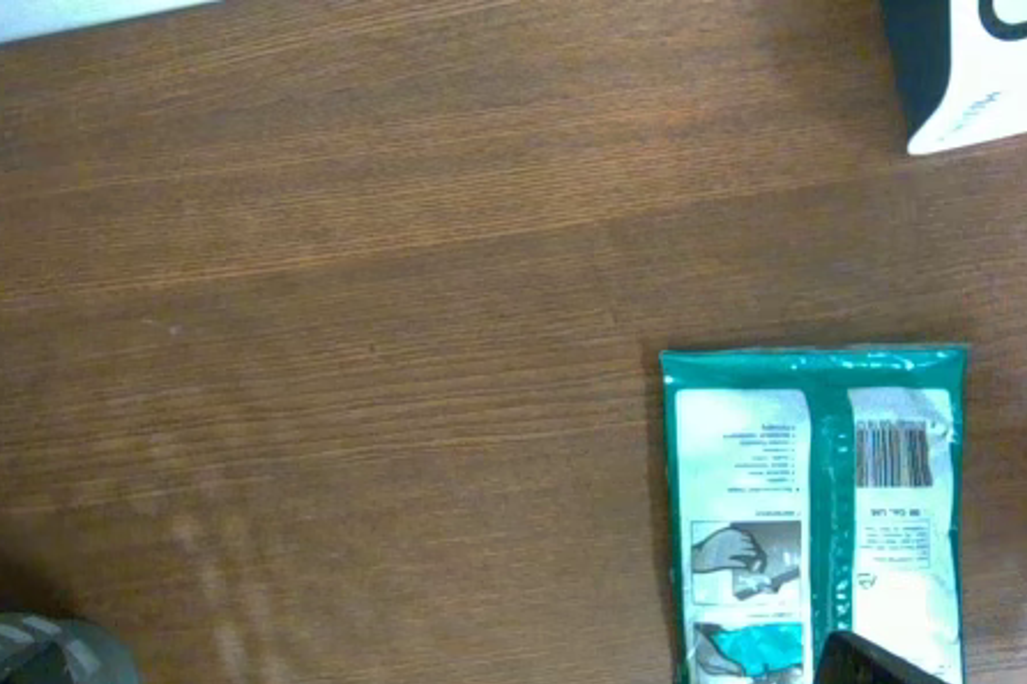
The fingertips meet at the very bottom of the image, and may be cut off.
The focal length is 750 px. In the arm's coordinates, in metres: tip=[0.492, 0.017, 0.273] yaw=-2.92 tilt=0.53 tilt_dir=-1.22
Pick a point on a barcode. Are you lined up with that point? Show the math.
Barcode: pixel (889, 438)
Spot straight below the gripper: (490, 520)
Gap right in the picture: about 0.187 m
Gap up in the picture: about 0.041 m
Picture right, in the arm's axes = (cos(yaw), sin(yaw)) = (cos(-2.92), sin(-2.92)) = (-0.976, -0.220)
Picture up, in the arm's axes = (-sin(yaw), cos(yaw)) = (0.220, -0.976)
Move = gap right * picture right + gap up * picture up = 0.187 * (-0.976, -0.220) + 0.041 * (0.220, -0.976) = (-0.173, -0.081) m
Goal = tip + move = (0.492, 0.017) + (-0.173, -0.081) = (0.319, -0.064) m
Distance to move = sqrt((-0.173)^2 + (-0.081)^2) = 0.191 m
Lined up (within 0.02 m)? 0.191 >= 0.02, so no
